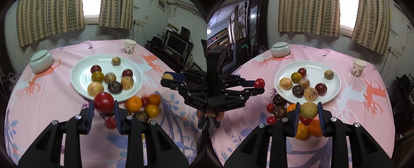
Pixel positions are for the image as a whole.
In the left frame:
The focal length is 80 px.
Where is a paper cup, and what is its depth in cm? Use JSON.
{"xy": [129, 46], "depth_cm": 39.4}
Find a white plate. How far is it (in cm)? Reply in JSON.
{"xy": [80, 77], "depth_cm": 27.8}
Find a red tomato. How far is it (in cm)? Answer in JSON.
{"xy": [103, 104], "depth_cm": 10.4}
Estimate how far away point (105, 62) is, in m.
0.35
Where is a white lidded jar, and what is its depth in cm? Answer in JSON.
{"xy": [41, 61], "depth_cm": 28.1}
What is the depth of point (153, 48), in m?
1.06
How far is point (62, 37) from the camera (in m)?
0.78
